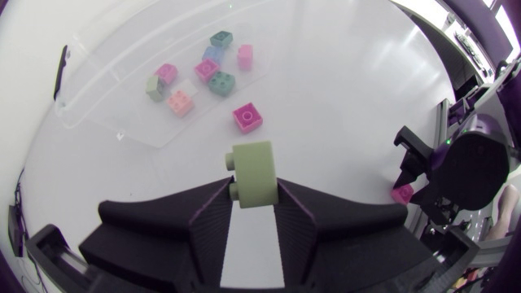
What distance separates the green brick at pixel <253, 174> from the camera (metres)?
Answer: Roughly 0.090 m from the viewpoint.
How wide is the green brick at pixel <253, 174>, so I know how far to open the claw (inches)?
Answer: Around 0.8 in across.
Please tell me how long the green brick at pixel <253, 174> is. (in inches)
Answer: Maybe 1.3 in.
